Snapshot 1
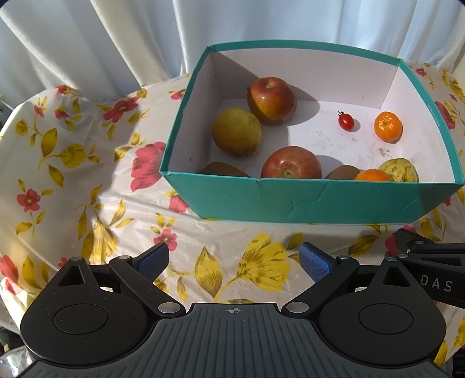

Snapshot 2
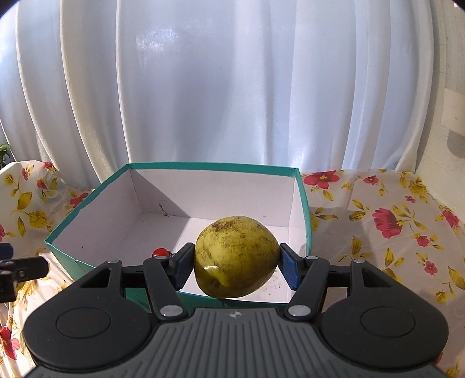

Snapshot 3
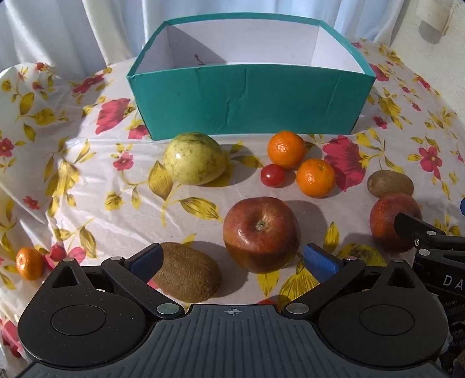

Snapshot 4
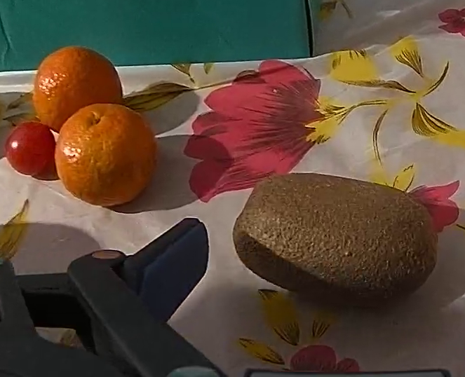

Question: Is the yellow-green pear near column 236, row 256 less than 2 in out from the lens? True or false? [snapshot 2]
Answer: false

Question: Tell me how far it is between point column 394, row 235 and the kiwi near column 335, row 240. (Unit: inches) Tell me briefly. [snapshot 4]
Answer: 0.7 in or so.

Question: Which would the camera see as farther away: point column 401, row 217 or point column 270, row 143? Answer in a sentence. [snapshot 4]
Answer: Point column 270, row 143 is the farther one.

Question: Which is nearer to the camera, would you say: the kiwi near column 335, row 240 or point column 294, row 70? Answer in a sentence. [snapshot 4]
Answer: The kiwi near column 335, row 240 is nearer the lens.

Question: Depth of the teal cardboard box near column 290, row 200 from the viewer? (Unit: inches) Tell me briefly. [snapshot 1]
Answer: Approximately 7.0 in.

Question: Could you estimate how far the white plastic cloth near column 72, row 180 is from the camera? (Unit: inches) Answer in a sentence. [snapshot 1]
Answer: I'd say 12.0 in.

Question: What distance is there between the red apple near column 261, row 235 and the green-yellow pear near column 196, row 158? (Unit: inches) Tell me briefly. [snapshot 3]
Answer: About 3.7 in.

